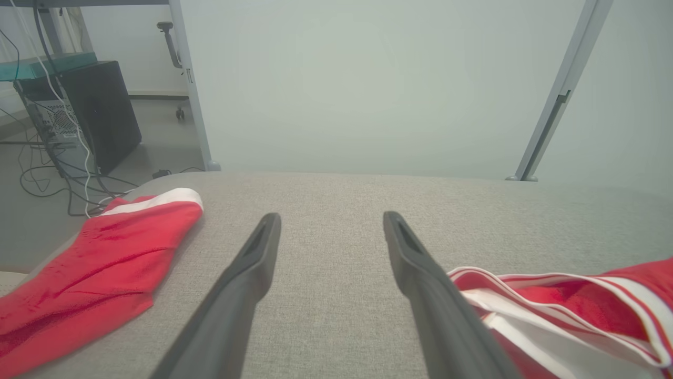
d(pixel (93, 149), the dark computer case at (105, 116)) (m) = 0.205
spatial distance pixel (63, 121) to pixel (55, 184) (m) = 0.310
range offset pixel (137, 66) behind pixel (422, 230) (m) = 2.038
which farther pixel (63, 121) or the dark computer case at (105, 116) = dark computer case at (105, 116)
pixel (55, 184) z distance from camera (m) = 1.135
